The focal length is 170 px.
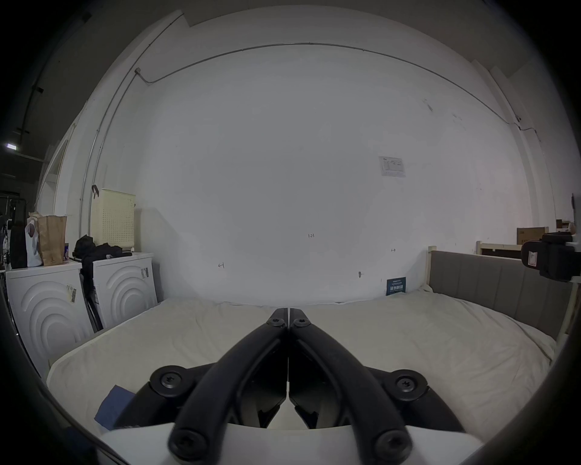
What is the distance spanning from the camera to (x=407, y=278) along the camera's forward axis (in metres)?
1.100

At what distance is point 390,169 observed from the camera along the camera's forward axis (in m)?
1.121

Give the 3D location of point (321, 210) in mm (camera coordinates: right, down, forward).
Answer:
(208, -154, 1136)

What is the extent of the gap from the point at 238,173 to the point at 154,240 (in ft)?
3.099

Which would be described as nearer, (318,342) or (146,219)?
(318,342)

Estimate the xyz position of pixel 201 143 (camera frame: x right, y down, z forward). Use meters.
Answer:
(-0.734, -0.741, 1.176)

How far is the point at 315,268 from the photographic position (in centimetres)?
112.9

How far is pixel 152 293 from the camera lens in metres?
1.014

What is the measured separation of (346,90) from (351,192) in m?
0.991

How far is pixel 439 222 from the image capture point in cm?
109.5

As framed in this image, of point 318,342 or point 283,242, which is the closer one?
point 318,342

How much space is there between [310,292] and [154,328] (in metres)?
0.966

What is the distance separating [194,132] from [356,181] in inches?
55.32

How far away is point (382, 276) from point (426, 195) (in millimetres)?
768

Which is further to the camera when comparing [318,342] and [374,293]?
[374,293]

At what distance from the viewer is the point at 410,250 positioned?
110.5 cm

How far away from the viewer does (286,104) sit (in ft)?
3.778

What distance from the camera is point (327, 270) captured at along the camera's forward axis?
3.694ft

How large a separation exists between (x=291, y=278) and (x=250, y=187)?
0.688 meters

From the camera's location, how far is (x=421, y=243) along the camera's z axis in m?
1.101

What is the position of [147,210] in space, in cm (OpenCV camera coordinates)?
(-128.8, -20.6, 119.8)
